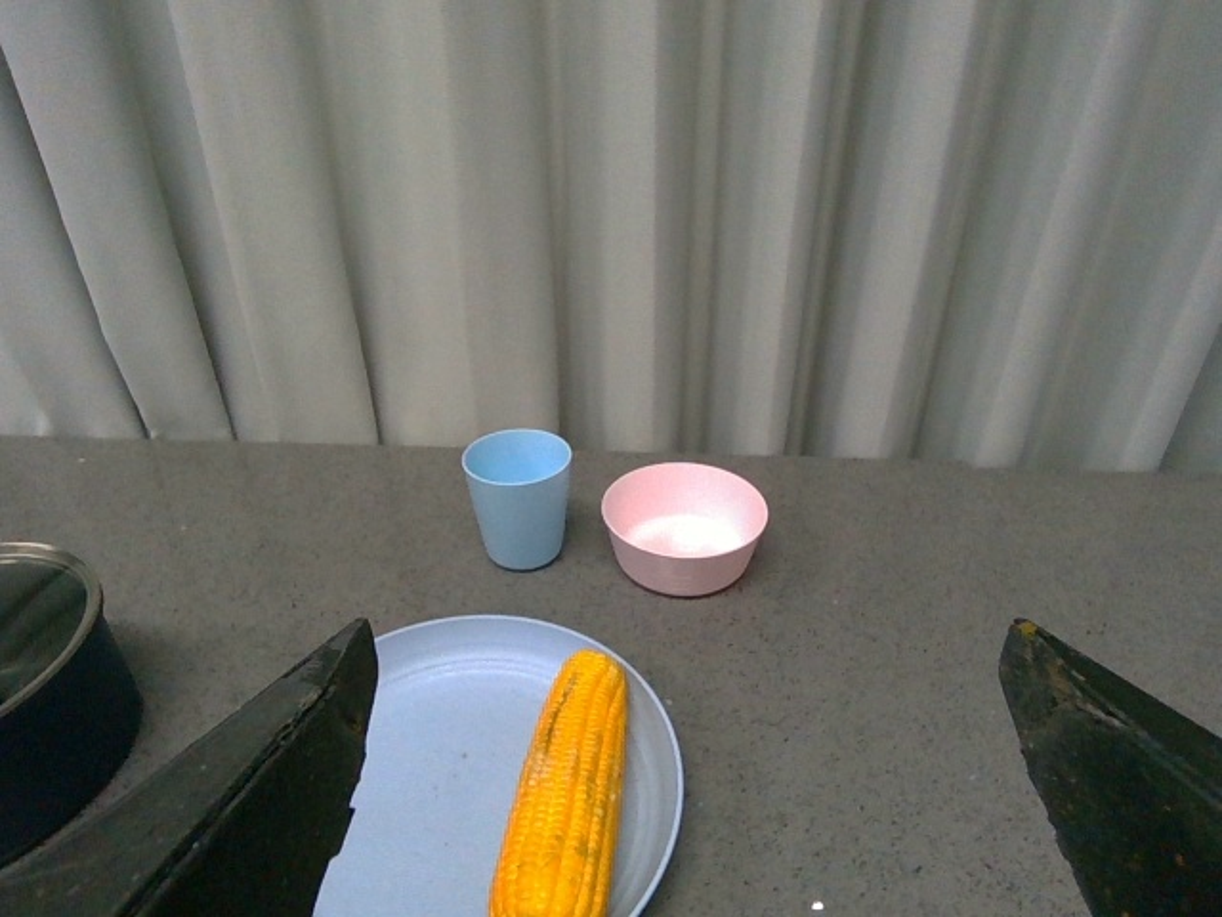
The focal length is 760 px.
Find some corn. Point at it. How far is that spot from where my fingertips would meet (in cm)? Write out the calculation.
Where the fingertips would meet: pixel (671, 638), depth ≈ 10.0 cm
Corn: pixel (558, 849), depth ≈ 31.6 cm
Ahead = object depth - fingertip depth = 31.6 - 10.0 = 21.6 cm
Right of the fingertips ≈ -3.0 cm
Down from the fingertips ≈ 13.7 cm
Straight-line distance = √(ahead² + right² + down²) = √(21.6² + (-3.0)² + 13.7²) = 25.8 cm
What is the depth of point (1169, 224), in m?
0.600
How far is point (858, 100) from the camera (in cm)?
59.0
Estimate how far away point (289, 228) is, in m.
0.613
